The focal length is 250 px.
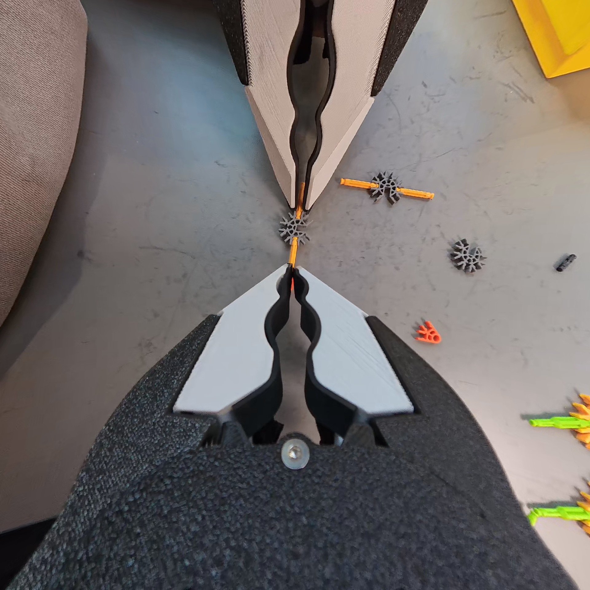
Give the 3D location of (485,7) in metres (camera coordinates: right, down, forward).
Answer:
(0.143, -0.217, 0.187)

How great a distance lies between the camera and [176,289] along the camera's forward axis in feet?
0.52

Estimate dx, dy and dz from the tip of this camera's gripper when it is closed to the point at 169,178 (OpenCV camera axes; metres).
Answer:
(-0.083, -0.063, 0.012)

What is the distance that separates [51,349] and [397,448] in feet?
0.64

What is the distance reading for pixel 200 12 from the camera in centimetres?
17.7

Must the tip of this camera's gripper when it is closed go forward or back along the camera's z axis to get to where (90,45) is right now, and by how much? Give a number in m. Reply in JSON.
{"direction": "forward", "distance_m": 0.018}

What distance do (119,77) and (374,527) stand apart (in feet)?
0.87

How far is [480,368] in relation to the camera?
15.9 centimetres

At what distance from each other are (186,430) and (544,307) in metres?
0.22

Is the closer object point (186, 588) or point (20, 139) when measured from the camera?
point (186, 588)

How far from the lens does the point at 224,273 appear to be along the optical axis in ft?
0.52

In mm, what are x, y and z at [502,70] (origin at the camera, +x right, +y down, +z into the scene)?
(152, -165, 182)

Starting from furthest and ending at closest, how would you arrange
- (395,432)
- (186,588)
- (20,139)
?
1. (20,139)
2. (395,432)
3. (186,588)

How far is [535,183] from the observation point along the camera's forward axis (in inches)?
6.83

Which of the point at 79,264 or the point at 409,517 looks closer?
the point at 409,517

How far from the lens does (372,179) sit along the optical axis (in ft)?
0.56

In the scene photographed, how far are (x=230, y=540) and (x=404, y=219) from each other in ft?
0.58

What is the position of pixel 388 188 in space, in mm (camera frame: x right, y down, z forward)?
(63, -72, 169)

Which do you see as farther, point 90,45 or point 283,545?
point 90,45

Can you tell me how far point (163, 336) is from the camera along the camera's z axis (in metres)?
0.15

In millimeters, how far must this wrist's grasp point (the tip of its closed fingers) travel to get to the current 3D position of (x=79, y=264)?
136

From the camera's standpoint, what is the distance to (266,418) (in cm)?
7.4

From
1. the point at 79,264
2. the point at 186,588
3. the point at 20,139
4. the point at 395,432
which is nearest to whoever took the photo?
the point at 186,588

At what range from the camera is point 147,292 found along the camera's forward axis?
0.512 feet

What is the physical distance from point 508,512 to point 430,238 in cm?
15.3

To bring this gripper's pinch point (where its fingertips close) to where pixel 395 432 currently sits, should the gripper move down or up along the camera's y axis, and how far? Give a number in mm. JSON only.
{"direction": "down", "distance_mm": 48}

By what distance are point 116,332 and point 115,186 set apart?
95 millimetres
